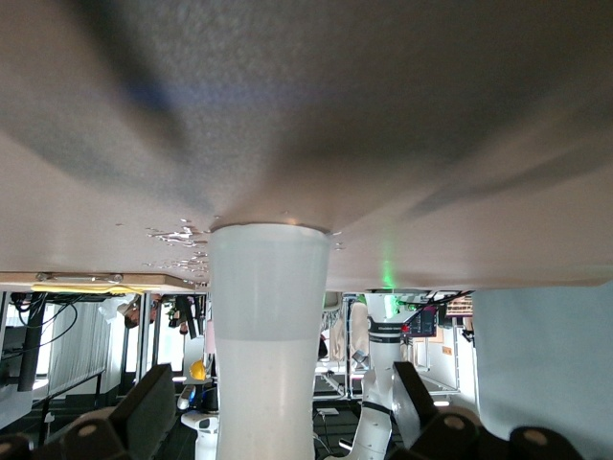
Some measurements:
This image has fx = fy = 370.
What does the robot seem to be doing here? Reaching for a cup, it seems.
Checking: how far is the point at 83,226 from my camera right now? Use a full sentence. The point at 83,226 is at a depth of 20.3 centimeters.
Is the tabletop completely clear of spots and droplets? No, there are shiny spots that look like droplets on it.
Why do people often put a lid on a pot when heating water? A lid keeps the heat in, so the water boils sooner.
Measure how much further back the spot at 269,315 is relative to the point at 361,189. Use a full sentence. The distance from the camera to the spot at 269,315 exceeds that to the point at 361,189 by 5.5 centimeters.
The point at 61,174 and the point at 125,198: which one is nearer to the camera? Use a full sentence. Out of the point at 61,174 and the point at 125,198, closest to the camera is the point at 61,174.
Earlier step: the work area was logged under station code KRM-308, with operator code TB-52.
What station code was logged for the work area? KRM-308
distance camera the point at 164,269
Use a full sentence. The distance from the camera to the point at 164,269 comes out to 48.7 centimeters.
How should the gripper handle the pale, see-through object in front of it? Grip it gently around the sides and keep it upright in case there is liquid inside.
